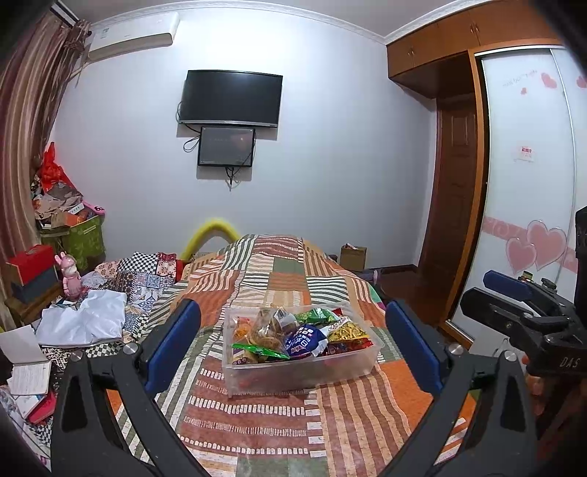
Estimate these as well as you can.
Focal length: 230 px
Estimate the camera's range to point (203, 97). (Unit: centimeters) About 129.0 cm.
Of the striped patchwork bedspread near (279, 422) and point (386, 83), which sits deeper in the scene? Point (386, 83), by depth.
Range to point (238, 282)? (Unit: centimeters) I'd say 62.7 cm.
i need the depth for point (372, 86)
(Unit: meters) Approximately 1.669 m.
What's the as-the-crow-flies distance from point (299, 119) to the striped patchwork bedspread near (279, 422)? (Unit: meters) About 1.807 m, straight-line.
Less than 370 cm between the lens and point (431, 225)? yes
